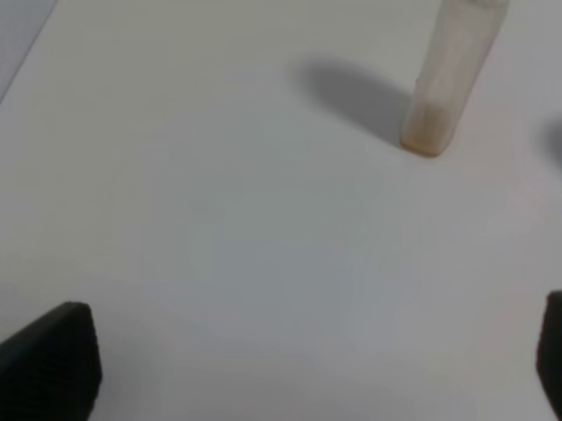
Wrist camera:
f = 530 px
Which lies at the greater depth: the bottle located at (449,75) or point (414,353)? The bottle located at (449,75).
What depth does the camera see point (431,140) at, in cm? It's about 43.9 centimetres away.
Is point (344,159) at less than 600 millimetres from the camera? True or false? True
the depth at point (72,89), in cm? The depth is 49.0 centimetres.
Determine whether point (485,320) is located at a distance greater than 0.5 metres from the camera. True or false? False
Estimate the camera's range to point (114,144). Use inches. Roughly 17.6 inches from the viewpoint.
